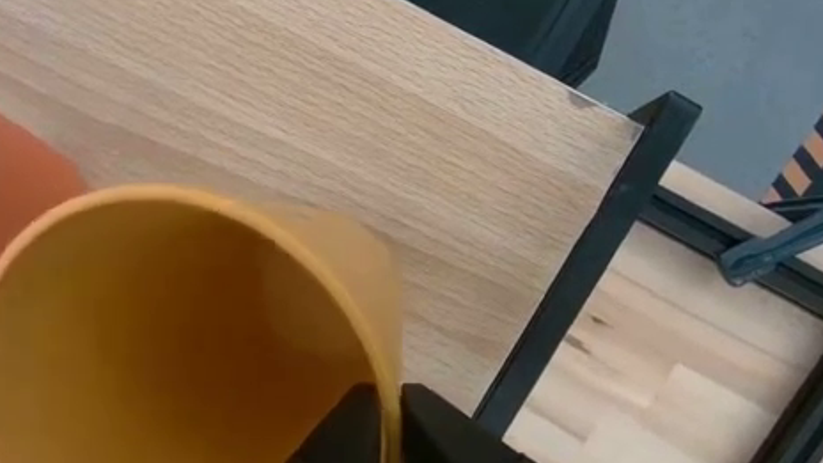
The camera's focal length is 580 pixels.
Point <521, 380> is 1.8 inches above the table.
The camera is 9.8 inches above the table.
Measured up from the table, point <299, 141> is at 0.0 inches.
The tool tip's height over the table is 5.5 inches.
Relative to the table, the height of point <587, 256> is 1.8 inches.
